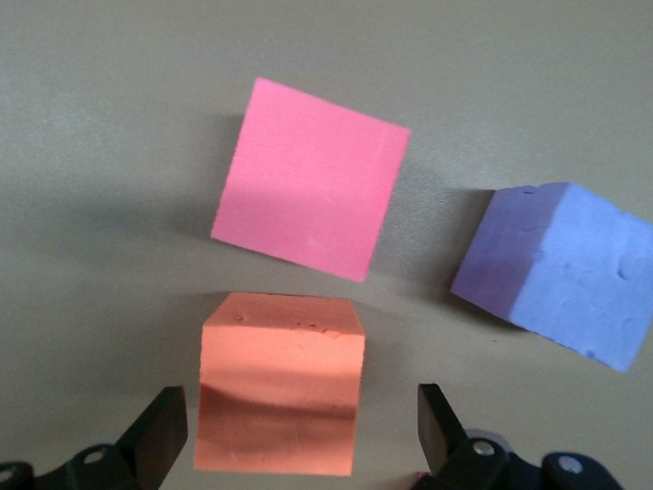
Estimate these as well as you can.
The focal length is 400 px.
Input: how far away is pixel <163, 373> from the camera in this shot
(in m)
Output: 0.205 m
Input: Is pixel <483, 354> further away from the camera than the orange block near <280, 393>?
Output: yes
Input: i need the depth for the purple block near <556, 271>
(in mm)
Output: 154 mm
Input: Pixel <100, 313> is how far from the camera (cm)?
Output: 20.0 cm
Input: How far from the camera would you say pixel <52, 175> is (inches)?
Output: 7.6 in
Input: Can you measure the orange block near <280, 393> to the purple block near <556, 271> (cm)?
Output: 11.7 cm
